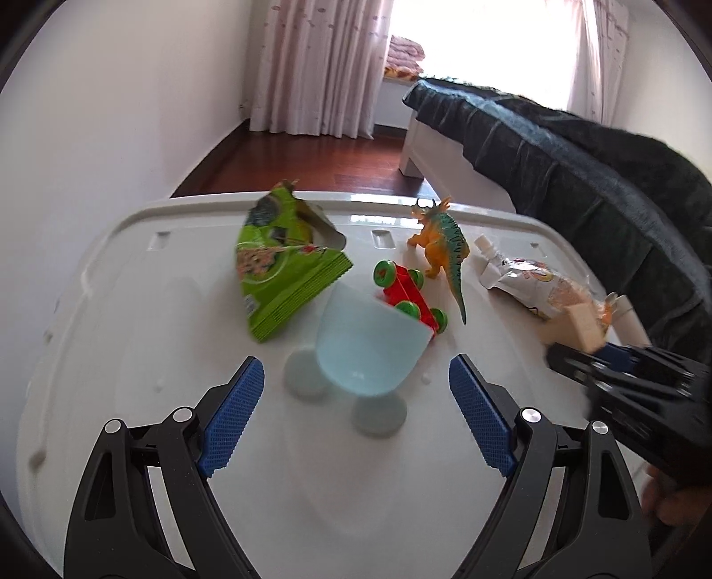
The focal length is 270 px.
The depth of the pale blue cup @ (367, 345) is 138 mm.
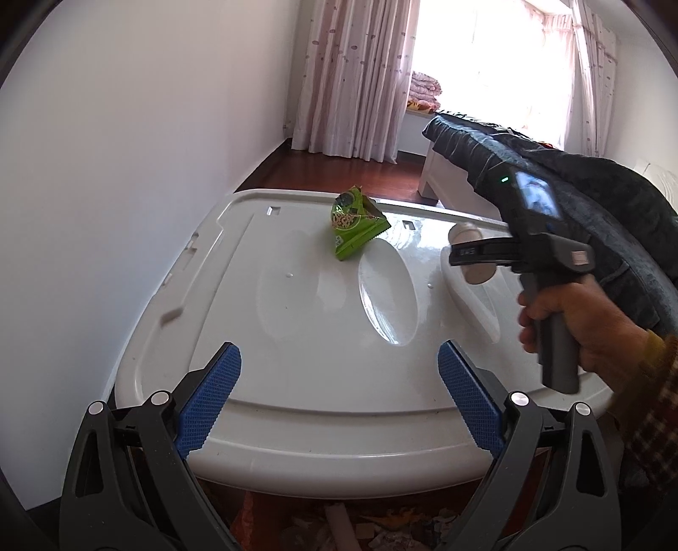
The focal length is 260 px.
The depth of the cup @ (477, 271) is 297 mm.
